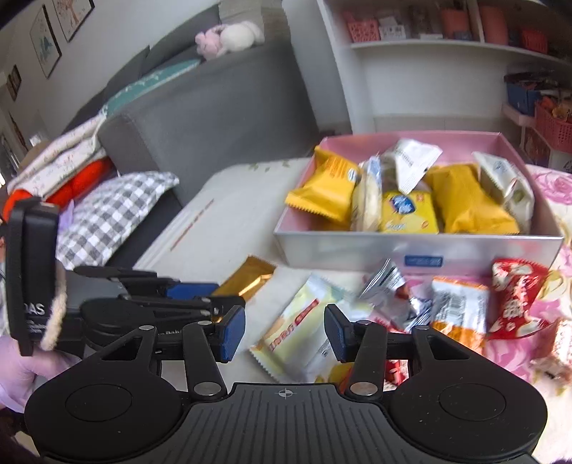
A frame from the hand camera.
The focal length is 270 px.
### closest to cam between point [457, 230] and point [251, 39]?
point [457, 230]

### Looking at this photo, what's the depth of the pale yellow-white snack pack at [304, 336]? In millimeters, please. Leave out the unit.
187

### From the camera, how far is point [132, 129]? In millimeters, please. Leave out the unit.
418

